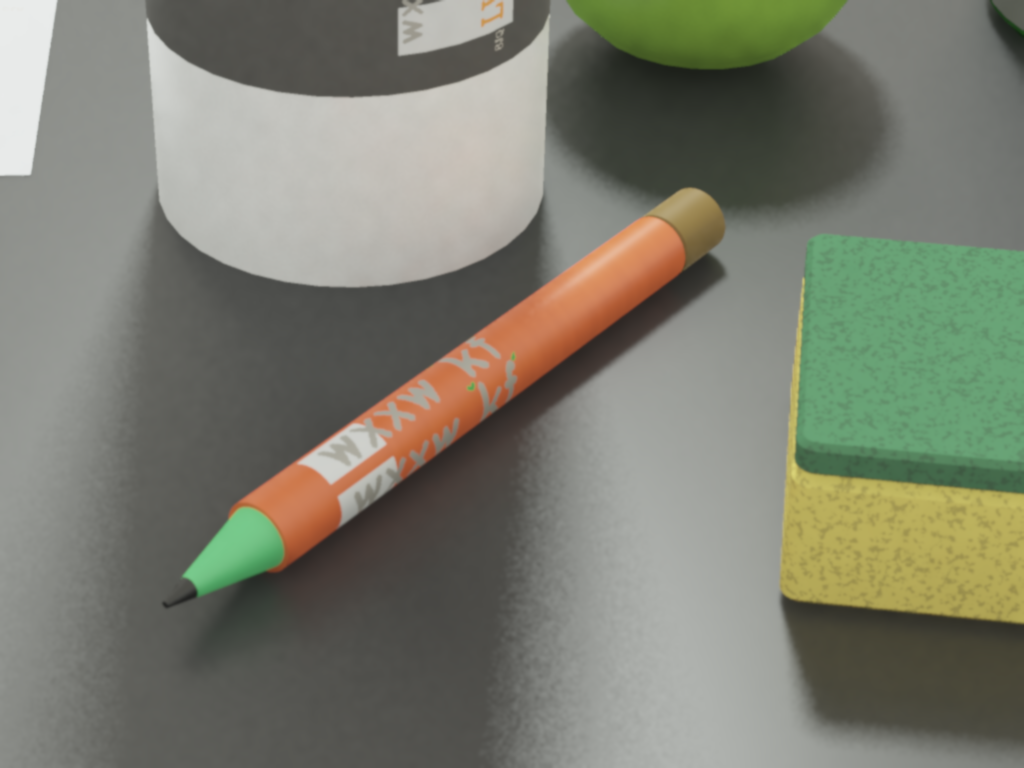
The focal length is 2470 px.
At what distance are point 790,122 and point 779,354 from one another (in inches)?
3.33

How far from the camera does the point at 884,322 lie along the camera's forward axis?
1.299 ft

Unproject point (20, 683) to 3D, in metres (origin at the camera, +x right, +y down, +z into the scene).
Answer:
(-0.074, 0.045, 0.370)

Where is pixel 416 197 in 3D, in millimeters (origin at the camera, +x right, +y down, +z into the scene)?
(-17, -34, 450)

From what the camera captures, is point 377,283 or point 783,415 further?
point 377,283

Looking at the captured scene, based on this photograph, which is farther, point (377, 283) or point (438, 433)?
point (377, 283)

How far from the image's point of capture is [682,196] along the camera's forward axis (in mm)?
464

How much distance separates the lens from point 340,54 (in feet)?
1.411

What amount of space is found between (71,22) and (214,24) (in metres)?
0.116

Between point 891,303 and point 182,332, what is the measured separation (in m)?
0.129

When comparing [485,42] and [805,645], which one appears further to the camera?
[485,42]

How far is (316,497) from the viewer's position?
0.390 m

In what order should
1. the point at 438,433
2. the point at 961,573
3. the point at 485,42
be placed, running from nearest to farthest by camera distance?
the point at 961,573
the point at 438,433
the point at 485,42

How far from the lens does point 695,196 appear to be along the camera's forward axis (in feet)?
1.521

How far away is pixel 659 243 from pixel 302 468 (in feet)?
0.305

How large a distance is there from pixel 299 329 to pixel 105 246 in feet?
0.153

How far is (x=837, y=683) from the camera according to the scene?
1.227ft

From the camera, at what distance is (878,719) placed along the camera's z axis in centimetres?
36.8

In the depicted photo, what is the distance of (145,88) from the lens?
0.518 m

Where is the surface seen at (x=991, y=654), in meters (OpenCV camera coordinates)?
(0.074, 0.042, 0.380)

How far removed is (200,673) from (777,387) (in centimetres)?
12.1

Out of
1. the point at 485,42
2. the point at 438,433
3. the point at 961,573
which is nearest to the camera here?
the point at 961,573

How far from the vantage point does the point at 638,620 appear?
0.385m
